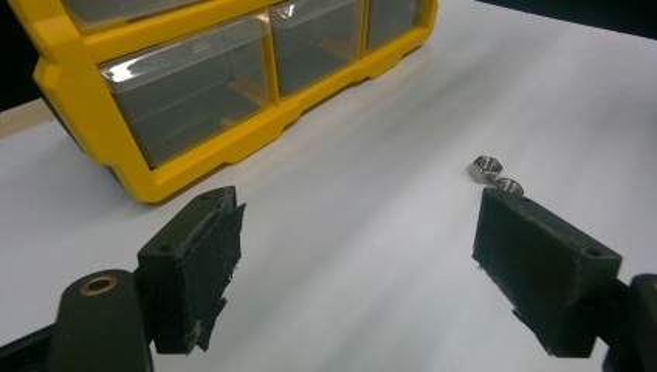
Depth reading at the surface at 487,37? 45.4 centimeters
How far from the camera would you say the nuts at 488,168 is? 26.8 centimeters
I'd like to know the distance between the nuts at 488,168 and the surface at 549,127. 10.9 centimeters
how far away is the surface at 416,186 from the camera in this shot 26.8 centimeters
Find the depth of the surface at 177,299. 6.6 centimeters
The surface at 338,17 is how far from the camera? 30.4 centimeters
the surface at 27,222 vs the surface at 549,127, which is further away the surface at 549,127
